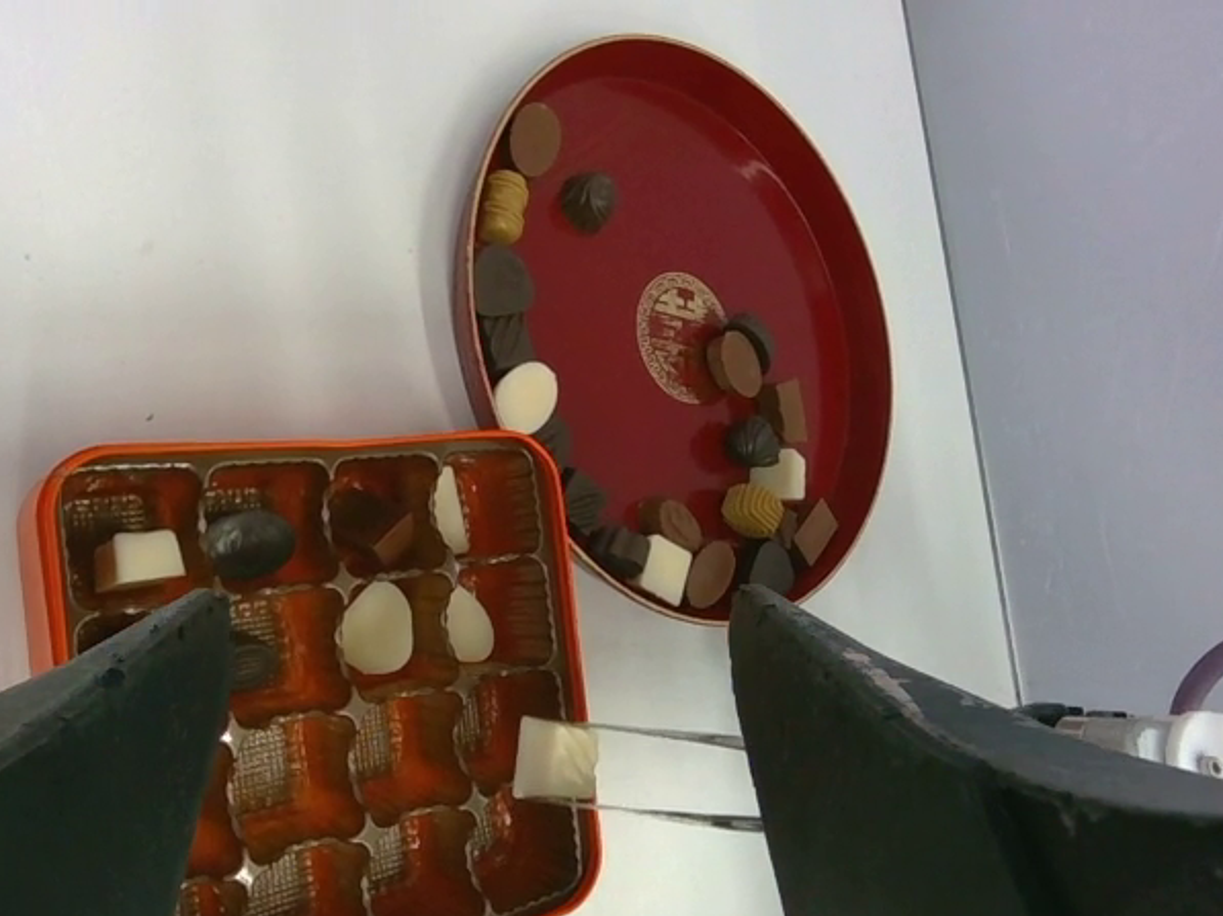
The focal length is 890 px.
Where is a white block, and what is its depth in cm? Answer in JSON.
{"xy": [556, 746], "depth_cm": 29.5}
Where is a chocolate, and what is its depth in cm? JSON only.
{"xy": [502, 281], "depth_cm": 38.4}
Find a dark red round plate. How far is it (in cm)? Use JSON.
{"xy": [726, 240], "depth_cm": 49.6}
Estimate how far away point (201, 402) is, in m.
0.330
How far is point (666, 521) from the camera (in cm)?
42.8
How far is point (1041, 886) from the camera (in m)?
0.065
